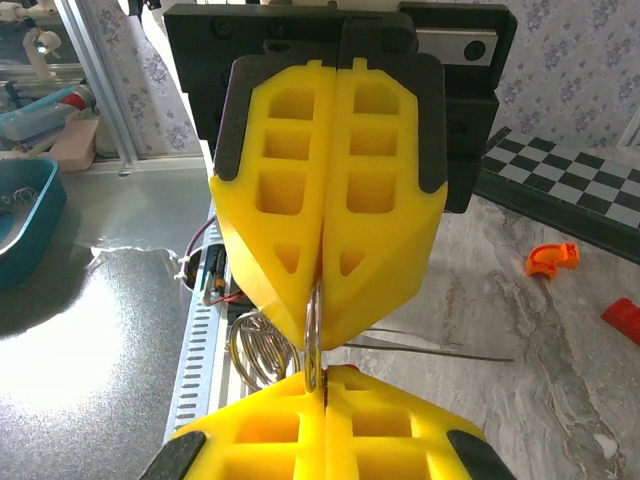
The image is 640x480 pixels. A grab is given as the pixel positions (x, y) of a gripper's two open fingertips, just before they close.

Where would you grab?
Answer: [[529, 247], [564, 273]]

